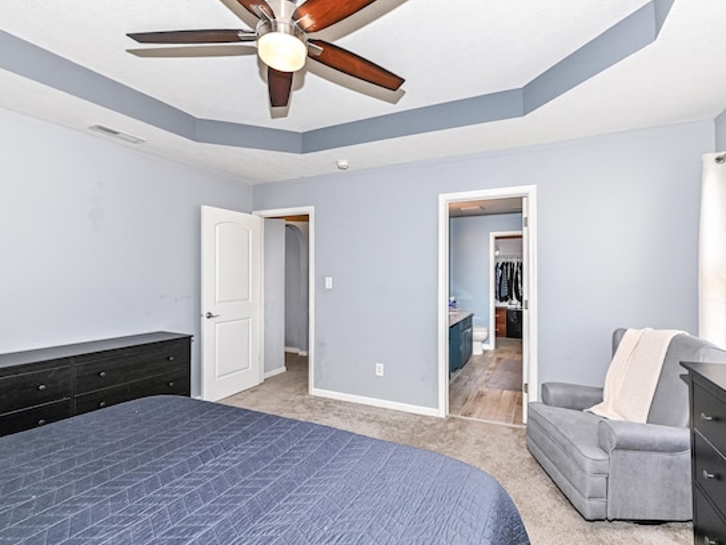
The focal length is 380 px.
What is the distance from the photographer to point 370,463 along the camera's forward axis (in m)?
1.37

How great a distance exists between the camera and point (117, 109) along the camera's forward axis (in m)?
2.66

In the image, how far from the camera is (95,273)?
3.17 meters

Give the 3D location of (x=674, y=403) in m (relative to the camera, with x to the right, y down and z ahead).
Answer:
(1.69, 0.71, 1.96)

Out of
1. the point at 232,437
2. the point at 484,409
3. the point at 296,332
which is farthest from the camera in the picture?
the point at 296,332

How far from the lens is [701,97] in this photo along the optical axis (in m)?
2.20

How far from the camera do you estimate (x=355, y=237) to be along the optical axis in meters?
3.96

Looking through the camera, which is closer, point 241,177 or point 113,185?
point 113,185

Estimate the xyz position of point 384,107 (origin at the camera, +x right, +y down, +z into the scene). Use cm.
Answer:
(17, -127, 290)

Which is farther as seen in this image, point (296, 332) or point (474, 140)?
point (296, 332)

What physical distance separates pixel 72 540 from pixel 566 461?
7.21 ft

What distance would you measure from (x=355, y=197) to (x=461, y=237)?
11.0 ft

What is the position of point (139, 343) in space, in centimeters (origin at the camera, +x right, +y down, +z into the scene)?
(-173, 55, 305)

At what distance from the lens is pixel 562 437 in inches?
84.2

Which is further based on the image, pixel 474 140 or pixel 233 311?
pixel 233 311

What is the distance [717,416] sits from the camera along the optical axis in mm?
1245

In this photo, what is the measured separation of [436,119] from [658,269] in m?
2.02

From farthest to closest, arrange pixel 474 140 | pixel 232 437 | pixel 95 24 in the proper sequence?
1. pixel 474 140
2. pixel 95 24
3. pixel 232 437

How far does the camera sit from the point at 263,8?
143cm

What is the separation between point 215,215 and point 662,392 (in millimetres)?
3975

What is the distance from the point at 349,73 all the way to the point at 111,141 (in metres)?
2.44

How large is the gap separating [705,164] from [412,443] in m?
2.79

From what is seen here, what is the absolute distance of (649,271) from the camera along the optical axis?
2.74 meters
